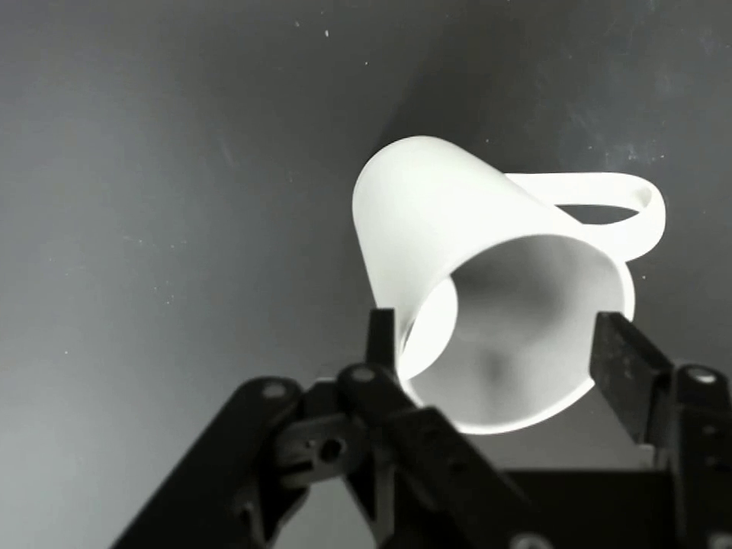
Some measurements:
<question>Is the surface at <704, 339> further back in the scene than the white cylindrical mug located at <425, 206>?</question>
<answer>yes</answer>
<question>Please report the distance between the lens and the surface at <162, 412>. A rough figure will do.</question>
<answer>~0.33 metres</answer>
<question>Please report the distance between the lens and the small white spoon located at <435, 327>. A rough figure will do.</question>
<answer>~0.19 metres</answer>
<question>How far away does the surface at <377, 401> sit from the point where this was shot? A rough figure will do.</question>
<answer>~0.11 metres</answer>
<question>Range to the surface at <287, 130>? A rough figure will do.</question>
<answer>~0.27 metres</answer>
